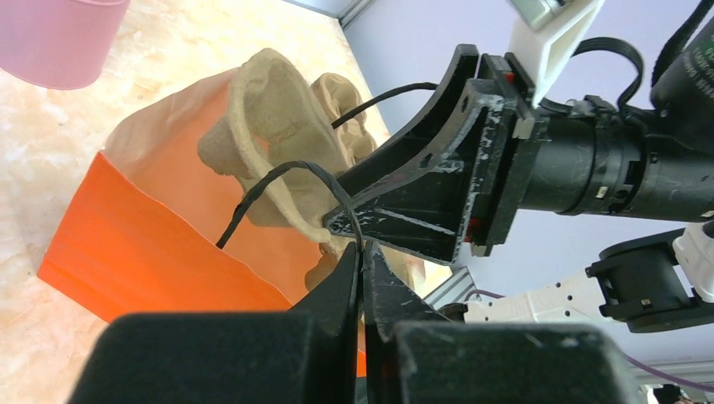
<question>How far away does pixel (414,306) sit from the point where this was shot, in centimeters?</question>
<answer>8 cm</answer>
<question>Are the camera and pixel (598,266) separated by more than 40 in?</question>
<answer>no</answer>
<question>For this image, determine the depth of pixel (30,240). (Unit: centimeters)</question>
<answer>34 cm</answer>
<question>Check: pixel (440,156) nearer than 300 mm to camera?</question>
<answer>yes</answer>
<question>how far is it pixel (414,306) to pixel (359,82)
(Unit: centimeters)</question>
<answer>87 cm</answer>
